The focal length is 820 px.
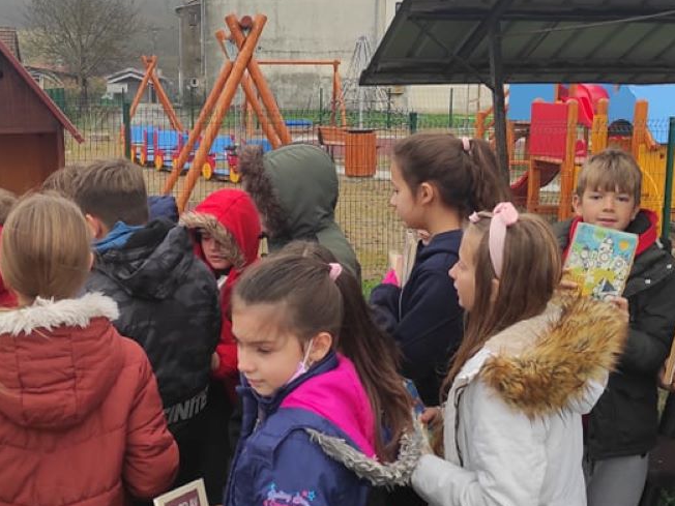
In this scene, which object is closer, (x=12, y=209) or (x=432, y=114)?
(x=12, y=209)

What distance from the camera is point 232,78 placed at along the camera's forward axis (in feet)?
28.3

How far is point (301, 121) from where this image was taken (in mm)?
20864

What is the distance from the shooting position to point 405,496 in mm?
2531

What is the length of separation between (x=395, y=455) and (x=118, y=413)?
72cm

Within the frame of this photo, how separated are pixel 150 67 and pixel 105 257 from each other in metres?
16.9

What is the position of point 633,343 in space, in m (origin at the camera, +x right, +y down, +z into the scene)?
(0.98, 0.30, 2.84)

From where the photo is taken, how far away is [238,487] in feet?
5.80

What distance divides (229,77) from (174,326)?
6749 mm

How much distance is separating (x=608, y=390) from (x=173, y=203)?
5.83ft

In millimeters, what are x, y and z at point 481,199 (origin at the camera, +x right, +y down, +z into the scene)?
(466, -176, 2716)

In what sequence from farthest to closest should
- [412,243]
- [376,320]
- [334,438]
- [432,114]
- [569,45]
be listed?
[432,114], [569,45], [412,243], [376,320], [334,438]

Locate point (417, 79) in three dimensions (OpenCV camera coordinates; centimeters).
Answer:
(53, -116, 552)

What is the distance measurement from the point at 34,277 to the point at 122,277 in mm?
326

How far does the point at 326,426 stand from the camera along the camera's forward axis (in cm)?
171

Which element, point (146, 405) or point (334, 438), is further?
point (146, 405)

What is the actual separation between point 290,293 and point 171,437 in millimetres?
644

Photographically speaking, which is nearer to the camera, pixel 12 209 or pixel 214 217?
pixel 12 209

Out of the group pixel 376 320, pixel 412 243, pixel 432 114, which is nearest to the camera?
pixel 376 320

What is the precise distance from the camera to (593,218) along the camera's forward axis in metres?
3.05

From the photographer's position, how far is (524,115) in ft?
53.0

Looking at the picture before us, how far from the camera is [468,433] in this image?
202 cm

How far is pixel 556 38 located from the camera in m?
5.72
